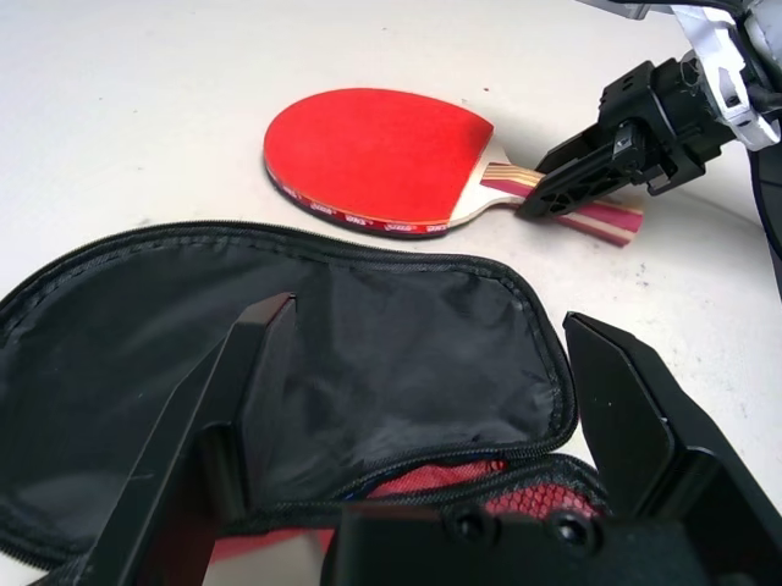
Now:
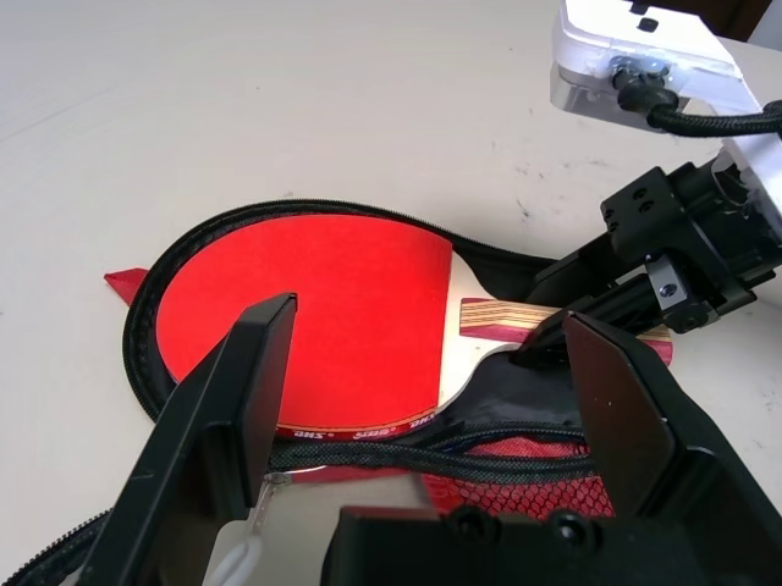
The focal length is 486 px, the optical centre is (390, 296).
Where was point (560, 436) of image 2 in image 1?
[467, 459]
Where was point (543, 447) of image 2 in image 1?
[450, 475]
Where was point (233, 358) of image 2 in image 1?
on the gripper
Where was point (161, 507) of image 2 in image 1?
on the gripper
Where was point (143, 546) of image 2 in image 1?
on the gripper
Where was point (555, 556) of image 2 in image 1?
on the gripper
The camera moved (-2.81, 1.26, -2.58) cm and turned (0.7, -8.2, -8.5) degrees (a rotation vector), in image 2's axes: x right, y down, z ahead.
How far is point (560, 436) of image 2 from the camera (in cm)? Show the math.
Same point in image 1: (467, 459)
Lens distortion: small
With the camera's turn undone = (467, 459) rotated by (-0.7, 8.2, 8.5) degrees = (514, 486)
Shift in y = 486 - 436 = 50 px
Pixels from centre = 486 - 296 = 190 px
Depth = (focal length * move down - pixels from centre * move ahead) / shift = (486 * 1.26 - 190 * (-2.58)) / 50 = (612.36 - (-490.2)) / 50 = 1102.56 / 50 = 22.1 cm
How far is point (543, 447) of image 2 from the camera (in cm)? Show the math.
Same point in image 1: (450, 475)
Lens distortion: small
With the camera's turn undone = (450, 475) rotated by (-0.7, 8.2, 8.5) degrees = (494, 499)
Shift in y = 499 - 447 = 52 px
Pixels from centre = 499 - 296 = 203 px
Depth = (focal length * move down - pixels from centre * move ahead) / shift = (486 * 1.26 - 203 * (-2.58)) / 52 = (612.36 - (-523.74)) / 52 = 1136.1 / 52 = 21.8 cm
